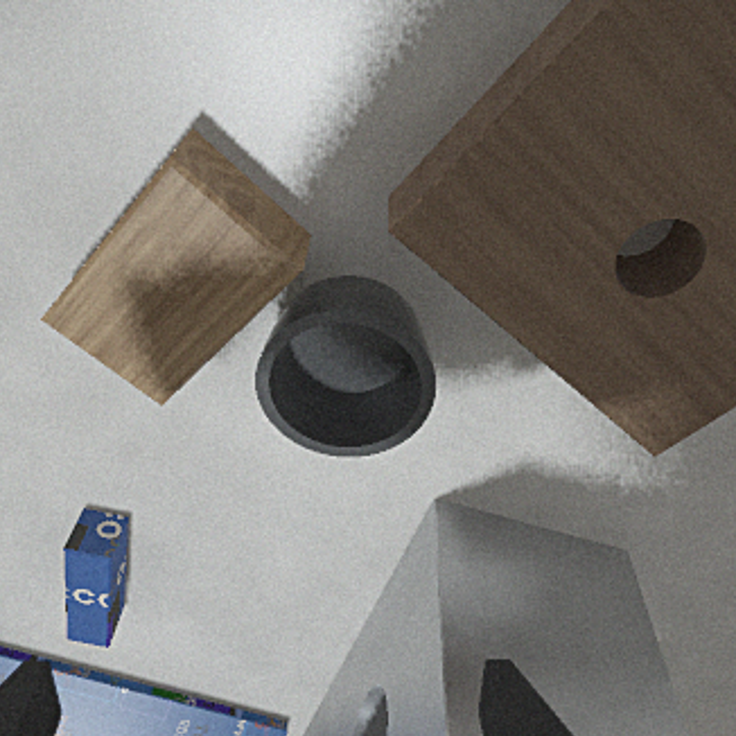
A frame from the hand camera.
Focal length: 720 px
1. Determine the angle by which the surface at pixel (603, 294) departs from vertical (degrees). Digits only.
90
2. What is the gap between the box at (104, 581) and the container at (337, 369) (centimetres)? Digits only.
8.2
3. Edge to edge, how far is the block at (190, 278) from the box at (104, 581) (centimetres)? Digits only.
6.8
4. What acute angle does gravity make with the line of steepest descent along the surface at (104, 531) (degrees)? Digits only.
0
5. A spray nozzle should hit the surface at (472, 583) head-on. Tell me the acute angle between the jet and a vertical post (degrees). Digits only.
90
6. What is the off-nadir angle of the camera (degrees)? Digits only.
34
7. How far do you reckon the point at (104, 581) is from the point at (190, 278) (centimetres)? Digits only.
11.9
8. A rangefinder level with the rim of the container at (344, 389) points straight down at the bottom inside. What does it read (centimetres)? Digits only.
2.0
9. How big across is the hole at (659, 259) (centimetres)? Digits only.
1.8
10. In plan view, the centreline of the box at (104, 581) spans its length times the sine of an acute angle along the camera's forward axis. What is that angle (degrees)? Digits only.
76
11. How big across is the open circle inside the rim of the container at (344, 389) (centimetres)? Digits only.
3.7
